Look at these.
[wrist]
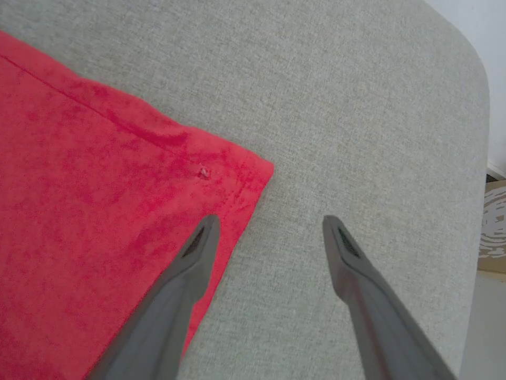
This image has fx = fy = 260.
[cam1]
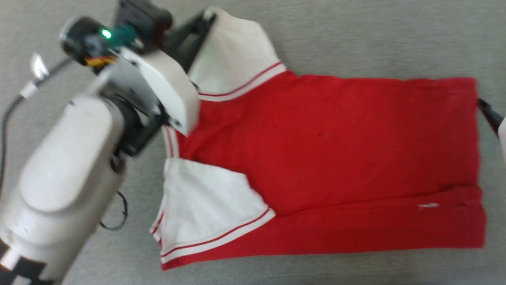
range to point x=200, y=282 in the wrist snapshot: 0.087 m
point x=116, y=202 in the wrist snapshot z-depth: 0.135 m
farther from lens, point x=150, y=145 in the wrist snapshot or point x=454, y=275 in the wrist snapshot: point x=454, y=275 in the wrist snapshot
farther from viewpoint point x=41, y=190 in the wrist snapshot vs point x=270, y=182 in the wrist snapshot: point x=270, y=182 in the wrist snapshot
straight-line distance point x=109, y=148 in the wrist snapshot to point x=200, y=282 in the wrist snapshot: 0.090 m
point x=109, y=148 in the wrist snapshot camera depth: 0.138 m
